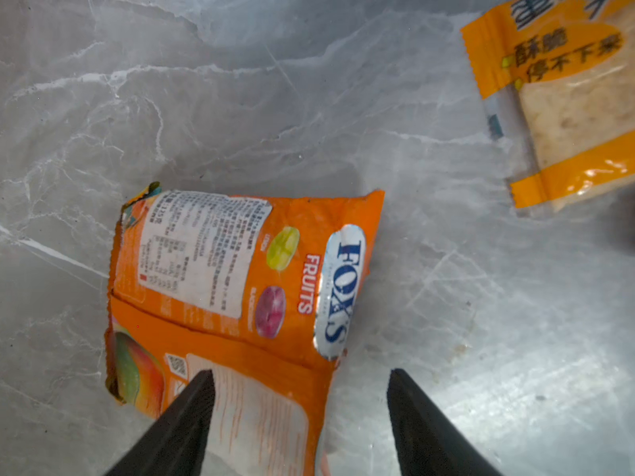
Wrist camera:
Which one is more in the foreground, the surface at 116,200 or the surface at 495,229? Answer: surface at 495,229
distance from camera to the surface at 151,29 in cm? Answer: 16.7
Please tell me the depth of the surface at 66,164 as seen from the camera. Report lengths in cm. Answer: 19.2
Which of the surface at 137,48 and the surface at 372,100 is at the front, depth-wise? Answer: surface at 372,100
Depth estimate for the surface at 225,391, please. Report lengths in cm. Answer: 10.6
